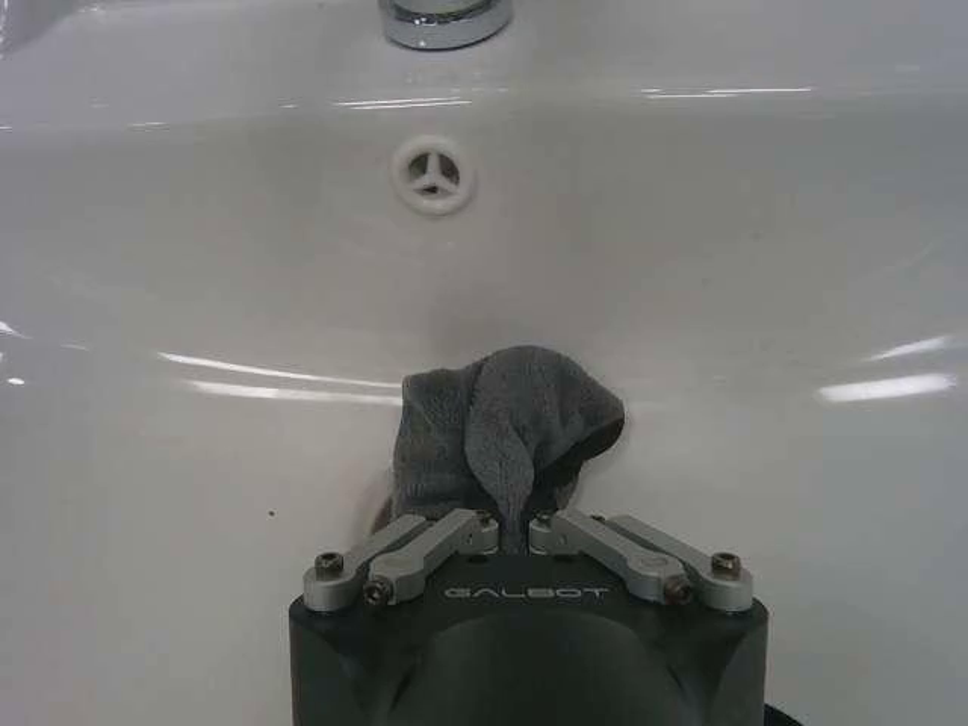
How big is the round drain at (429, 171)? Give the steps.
Physical size ≈ 2.8 cm
Opposite edges: (409, 140), (454, 211)
Size in pixels = sqrt((454 - 409)^2 + (211 - 140)^2) = 84 px
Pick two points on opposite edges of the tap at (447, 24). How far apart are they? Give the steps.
Physical size ≈ 4.4 cm
Opposite edges: (384, 24), (505, 24)
Size in pixels = 505 - 384 = 121 px
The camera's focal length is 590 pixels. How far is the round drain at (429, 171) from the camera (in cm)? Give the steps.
Depth = focal length * physical size / size in pixels = 590 * 2.8 / 84 = 19.7 cm
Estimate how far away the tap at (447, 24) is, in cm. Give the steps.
Depth = focal length * physical size / size in pixels = 590 * 4.4 / 121 = 21.5 cm
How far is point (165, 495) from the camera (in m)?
0.24
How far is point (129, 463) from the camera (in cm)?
25.1
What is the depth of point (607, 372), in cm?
23.8
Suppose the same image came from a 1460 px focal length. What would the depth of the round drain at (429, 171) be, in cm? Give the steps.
Depth = focal length * physical size / size in pixels = 1460 * 2.8 / 84 = 48.7 cm
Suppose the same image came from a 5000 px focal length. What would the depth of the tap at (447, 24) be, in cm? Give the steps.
Depth = focal length * physical size / size in pixels = 5000 * 4.4 / 121 = 181.8 cm
